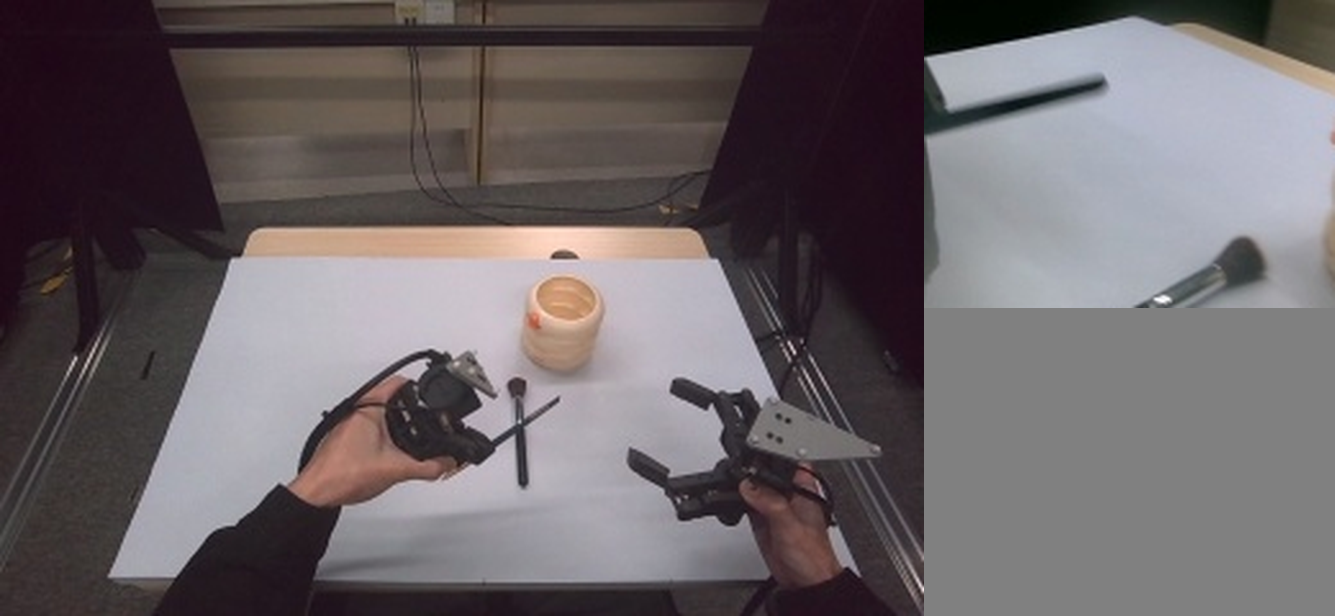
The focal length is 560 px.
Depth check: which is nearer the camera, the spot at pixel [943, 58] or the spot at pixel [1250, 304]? The spot at pixel [1250, 304]
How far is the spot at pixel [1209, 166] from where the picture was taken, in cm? Around 41.6 cm
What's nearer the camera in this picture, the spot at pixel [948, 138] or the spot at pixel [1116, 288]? The spot at pixel [1116, 288]
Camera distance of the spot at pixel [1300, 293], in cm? Around 30.4 cm
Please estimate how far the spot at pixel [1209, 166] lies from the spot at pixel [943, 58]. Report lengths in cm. Around 34.7 cm
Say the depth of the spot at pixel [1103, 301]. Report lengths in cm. Around 29.9 cm
